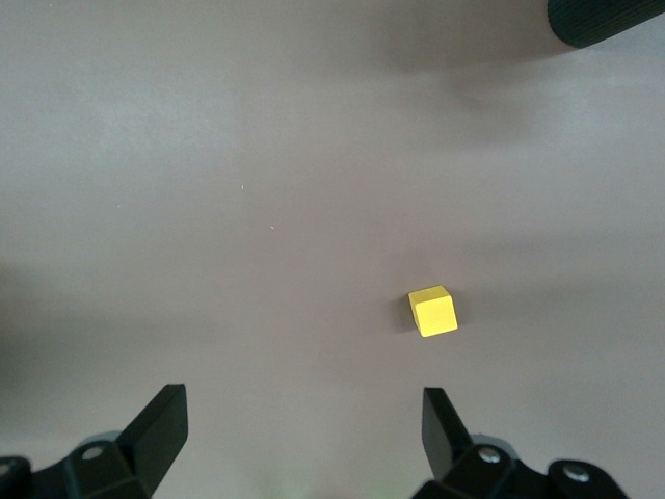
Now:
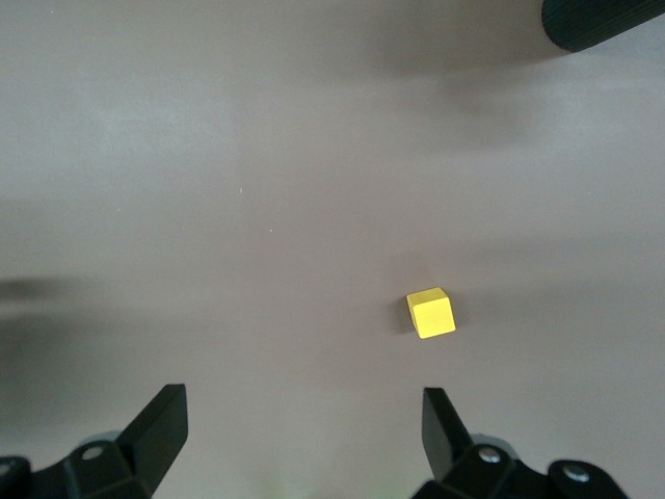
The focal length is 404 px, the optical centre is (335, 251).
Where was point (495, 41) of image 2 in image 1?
[499, 36]
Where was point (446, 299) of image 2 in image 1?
[448, 298]
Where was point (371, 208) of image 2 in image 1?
[373, 205]
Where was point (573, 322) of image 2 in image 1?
[575, 321]
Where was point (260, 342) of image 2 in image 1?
[261, 340]
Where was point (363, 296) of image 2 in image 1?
[364, 294]
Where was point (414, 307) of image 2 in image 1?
[416, 305]
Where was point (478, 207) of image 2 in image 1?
[481, 205]
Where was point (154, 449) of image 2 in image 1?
on the gripper
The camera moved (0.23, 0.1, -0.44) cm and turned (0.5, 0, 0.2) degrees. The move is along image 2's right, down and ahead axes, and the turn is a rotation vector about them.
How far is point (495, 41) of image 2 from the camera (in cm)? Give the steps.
Match in image 1: (499, 36)
Lens distortion: small
With the camera's turn undone = (499, 36) rotated by (-0.5, 0, -0.2) degrees = (498, 40)
Disparity in x = 498 - 495 = 3 px, too small to triangulate
Estimated depth ≈ 51.1 cm
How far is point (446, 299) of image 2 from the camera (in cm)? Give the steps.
Match in image 1: (448, 298)
Lens distortion: small
With the camera's turn undone = (448, 298) rotated by (-0.5, 0, -0.2) degrees = (448, 301)
Disparity in x = 448 - 446 = 2 px, too small to triangulate
Estimated depth ≈ 53.6 cm
